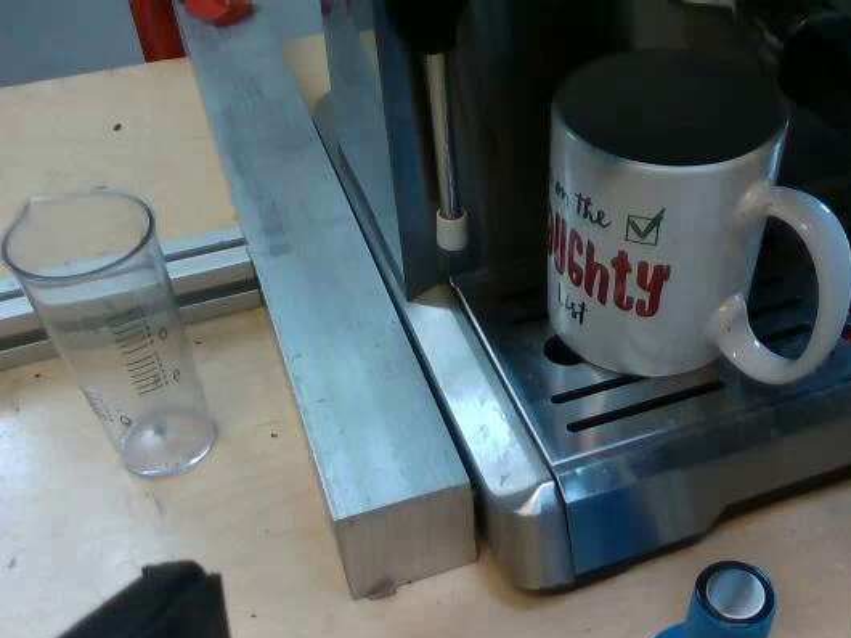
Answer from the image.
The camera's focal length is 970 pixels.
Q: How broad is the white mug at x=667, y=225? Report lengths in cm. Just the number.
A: 10.0
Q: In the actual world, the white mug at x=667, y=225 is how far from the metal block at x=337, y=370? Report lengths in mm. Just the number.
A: 147
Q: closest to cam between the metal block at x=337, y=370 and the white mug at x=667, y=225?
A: white mug
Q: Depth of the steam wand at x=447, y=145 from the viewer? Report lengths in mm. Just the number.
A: 365
